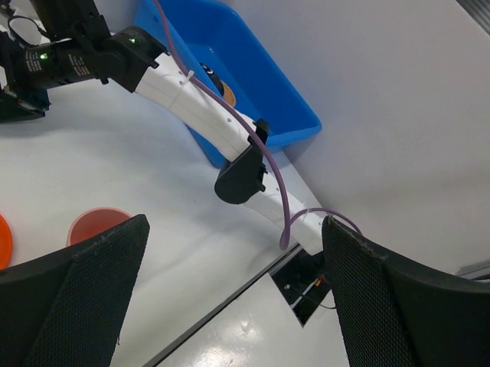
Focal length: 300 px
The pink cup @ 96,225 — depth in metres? It's roughly 0.378 m from the lens.
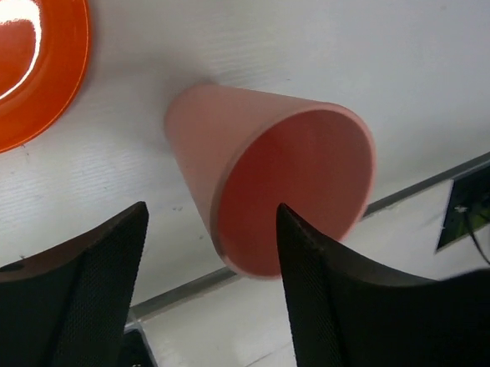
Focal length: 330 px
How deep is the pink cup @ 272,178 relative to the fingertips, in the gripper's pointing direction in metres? Something like 0.048 m.
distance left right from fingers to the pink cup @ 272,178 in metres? Should be 0.038 m to the right.
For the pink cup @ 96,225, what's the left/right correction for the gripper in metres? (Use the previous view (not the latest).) 0.183 m to the left, approximately.
